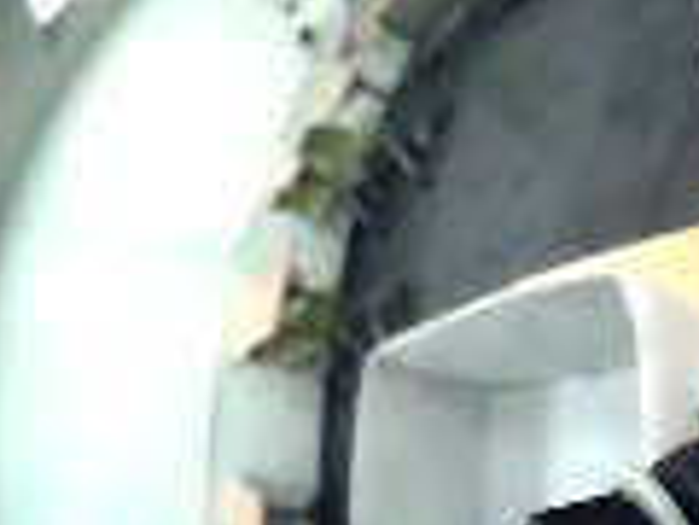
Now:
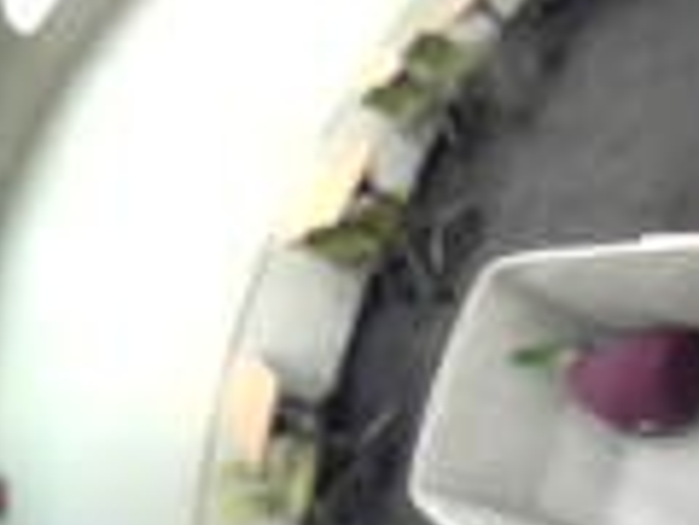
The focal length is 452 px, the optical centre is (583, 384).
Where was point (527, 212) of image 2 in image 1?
[453, 274]
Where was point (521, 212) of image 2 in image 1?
[448, 276]
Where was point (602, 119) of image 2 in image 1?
[499, 164]
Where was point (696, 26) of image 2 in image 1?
[564, 50]
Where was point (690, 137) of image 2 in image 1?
[582, 159]
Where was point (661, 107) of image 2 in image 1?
[549, 139]
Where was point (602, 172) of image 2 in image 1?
[511, 215]
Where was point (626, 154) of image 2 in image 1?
[528, 193]
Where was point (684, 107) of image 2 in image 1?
[570, 132]
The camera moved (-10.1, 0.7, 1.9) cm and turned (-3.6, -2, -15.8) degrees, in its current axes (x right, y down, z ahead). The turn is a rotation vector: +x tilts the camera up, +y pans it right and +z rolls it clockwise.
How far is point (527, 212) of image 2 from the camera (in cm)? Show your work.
Same point in image 1: (453, 274)
Lens distortion: too large to triangulate
Depth by eye ~ 202.8 cm
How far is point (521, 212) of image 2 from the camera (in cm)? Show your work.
Same point in image 1: (448, 276)
Lens distortion: too large to triangulate
Depth by eye ~ 205.3 cm
